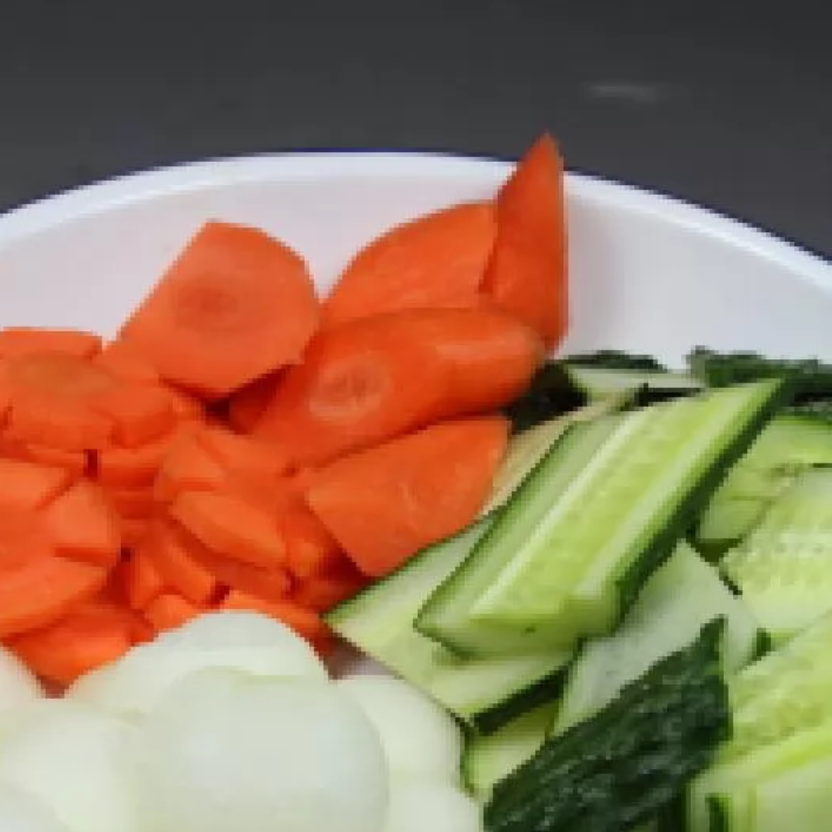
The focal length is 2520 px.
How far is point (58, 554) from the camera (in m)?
0.314
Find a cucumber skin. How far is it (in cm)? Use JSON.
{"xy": [605, 780], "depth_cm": 26.5}
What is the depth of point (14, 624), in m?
0.308
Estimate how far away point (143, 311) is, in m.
0.343
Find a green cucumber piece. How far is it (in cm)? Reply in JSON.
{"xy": [592, 521], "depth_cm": 29.3}
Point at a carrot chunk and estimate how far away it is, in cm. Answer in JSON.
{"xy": [532, 245], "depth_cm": 34.8}
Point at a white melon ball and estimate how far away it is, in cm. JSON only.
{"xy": [195, 655], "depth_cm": 28.3}
